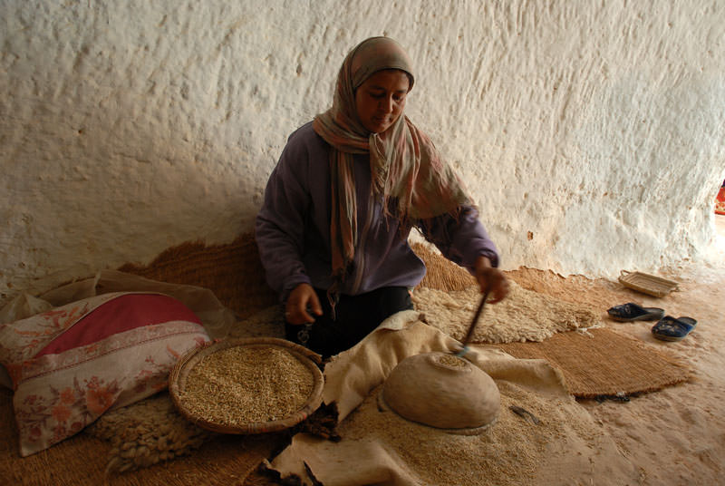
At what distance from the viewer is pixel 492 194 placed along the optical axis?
2822 millimetres

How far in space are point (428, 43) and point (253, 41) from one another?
0.98 meters

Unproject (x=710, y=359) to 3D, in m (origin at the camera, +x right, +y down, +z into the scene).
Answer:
(1.62, 0.54, 2.11)

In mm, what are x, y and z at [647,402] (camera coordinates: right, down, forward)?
(1073, 599, 1697)

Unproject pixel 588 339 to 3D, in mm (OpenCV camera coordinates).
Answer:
(1059, 452, 2111)

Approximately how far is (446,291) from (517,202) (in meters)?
0.87

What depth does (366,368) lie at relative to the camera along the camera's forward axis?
1463 millimetres

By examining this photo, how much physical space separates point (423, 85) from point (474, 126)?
0.44 m

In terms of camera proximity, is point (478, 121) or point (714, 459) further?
point (478, 121)

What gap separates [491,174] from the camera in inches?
110

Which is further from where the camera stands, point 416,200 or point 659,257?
point 659,257

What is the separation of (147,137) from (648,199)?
3.58 meters

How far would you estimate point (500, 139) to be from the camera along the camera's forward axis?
9.13 feet

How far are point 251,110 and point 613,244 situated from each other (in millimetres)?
2852

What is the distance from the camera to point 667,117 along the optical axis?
11.2 ft

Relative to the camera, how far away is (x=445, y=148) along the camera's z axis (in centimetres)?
257

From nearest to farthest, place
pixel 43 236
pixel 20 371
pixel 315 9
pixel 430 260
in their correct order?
1. pixel 20 371
2. pixel 43 236
3. pixel 315 9
4. pixel 430 260

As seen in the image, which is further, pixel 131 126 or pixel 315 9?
pixel 315 9

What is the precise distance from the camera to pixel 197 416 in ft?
3.77

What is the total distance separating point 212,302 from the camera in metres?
1.78

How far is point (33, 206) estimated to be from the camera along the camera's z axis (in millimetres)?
1451

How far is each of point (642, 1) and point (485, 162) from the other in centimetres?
160

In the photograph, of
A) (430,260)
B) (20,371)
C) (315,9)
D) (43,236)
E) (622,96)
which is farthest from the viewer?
(622,96)
